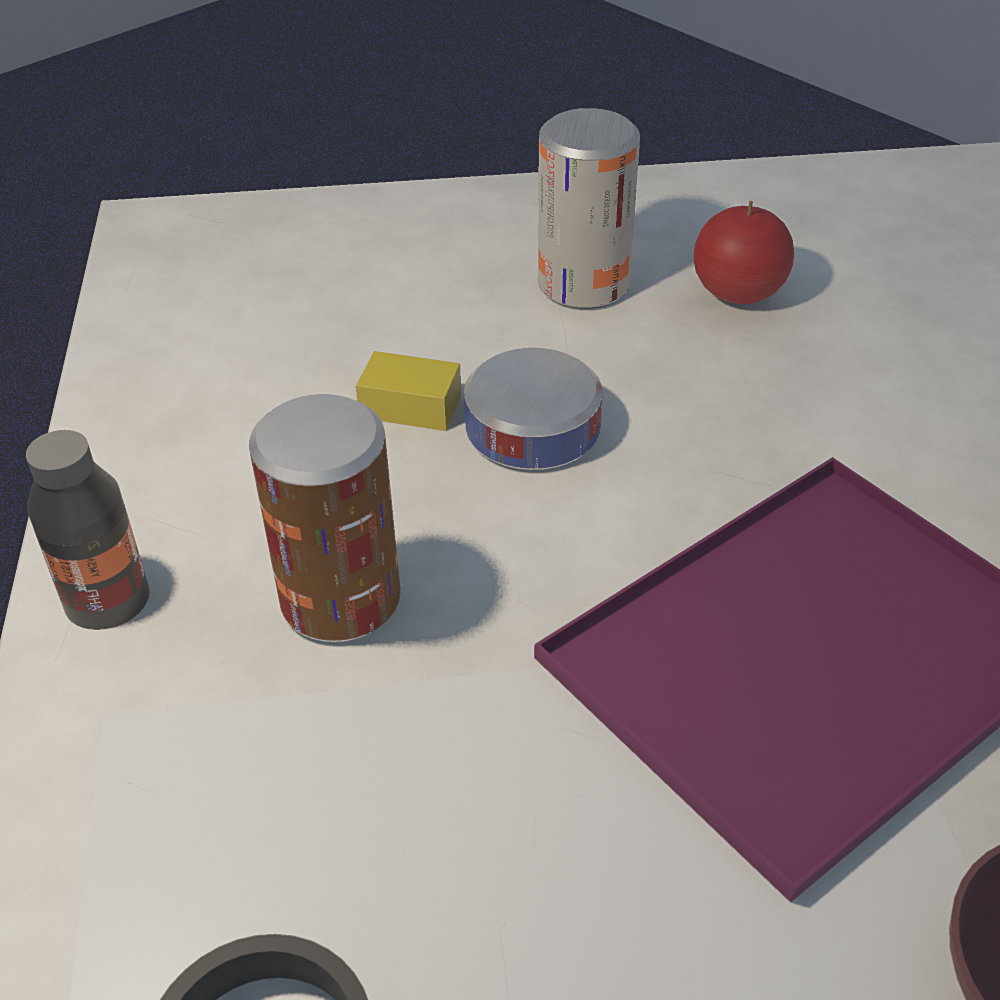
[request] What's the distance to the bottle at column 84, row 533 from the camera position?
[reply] 64.2 cm.
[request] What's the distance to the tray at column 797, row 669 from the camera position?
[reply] 66.0 cm.
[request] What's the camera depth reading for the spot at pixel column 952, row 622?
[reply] 68.2 cm.
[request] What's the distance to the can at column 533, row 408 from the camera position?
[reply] 76.6 cm.
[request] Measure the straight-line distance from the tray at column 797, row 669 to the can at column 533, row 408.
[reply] 22.2 cm.
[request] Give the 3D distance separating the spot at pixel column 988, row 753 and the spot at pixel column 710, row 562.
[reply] 17.5 cm.
